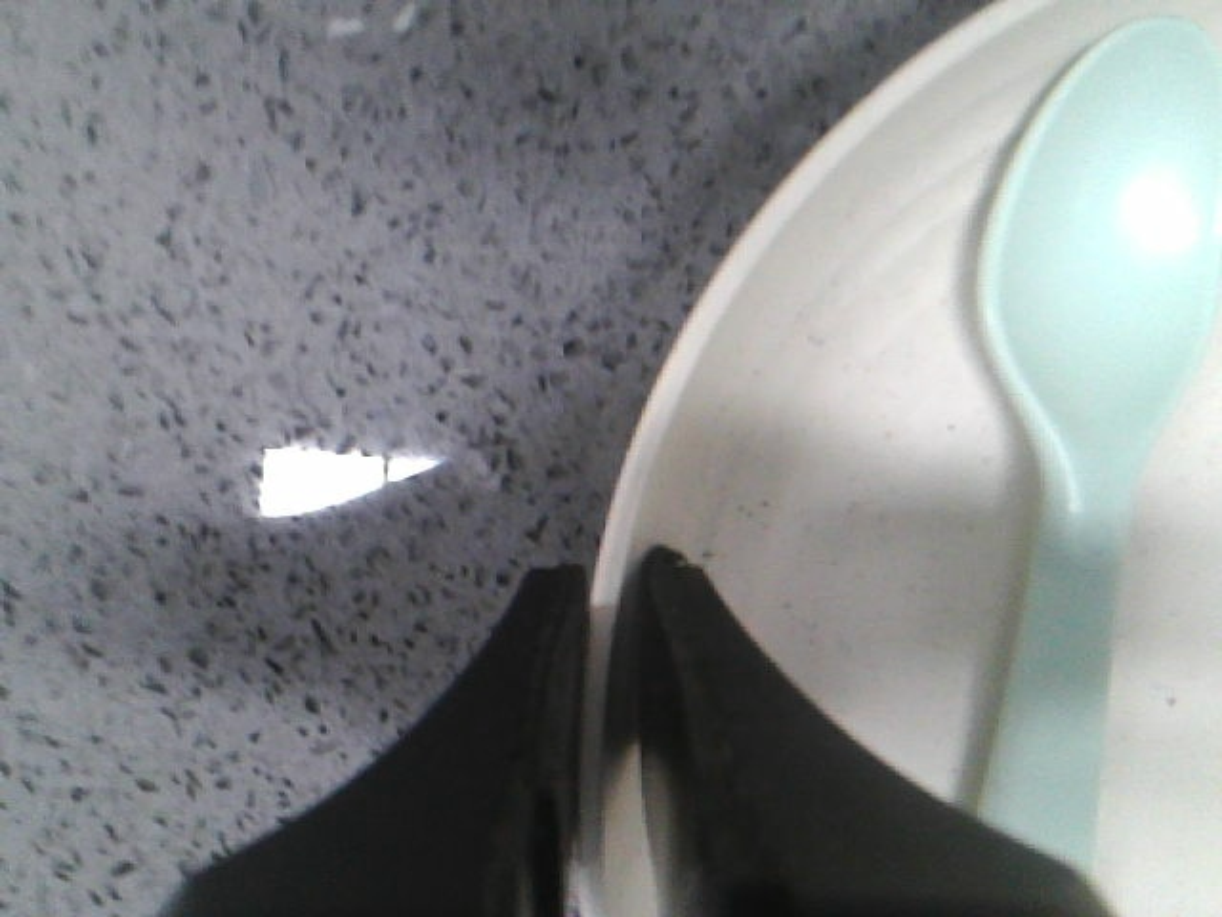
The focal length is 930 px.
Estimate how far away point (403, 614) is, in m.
0.14
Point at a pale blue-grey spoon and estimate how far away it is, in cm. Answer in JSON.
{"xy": [1100, 256], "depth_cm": 12.8}
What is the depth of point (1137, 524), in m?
0.14
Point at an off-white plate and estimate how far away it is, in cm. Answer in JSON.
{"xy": [829, 453], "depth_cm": 13.5}
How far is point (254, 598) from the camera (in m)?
0.14
